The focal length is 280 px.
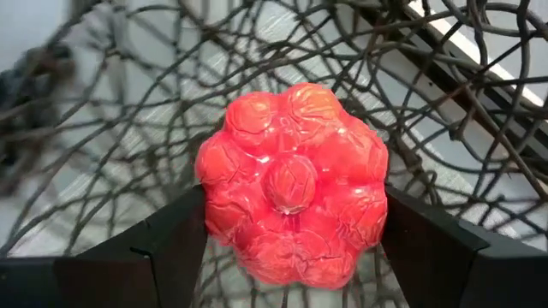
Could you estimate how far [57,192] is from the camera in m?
0.250

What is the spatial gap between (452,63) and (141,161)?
212 mm

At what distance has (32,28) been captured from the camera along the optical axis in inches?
11.17

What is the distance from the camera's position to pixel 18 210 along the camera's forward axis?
256mm

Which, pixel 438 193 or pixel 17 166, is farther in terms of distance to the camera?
pixel 17 166

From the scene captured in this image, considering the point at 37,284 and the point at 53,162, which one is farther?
the point at 53,162

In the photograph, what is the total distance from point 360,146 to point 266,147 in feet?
0.095

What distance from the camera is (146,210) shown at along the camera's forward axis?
0.224 metres

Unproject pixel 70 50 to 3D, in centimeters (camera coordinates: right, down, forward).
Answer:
(-19.7, -9.9, 27.0)

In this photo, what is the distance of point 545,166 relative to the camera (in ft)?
0.535

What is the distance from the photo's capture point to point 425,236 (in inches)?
2.93

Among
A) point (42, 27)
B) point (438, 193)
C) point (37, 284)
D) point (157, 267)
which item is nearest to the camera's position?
point (37, 284)

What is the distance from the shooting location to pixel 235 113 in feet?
0.299

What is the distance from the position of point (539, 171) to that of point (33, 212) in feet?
1.278

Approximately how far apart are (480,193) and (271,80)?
162 millimetres

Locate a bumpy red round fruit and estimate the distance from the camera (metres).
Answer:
(291,154), 0.088 metres

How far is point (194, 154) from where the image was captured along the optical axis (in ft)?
0.738

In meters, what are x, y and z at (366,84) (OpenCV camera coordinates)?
(0.067, -0.048, 0.198)
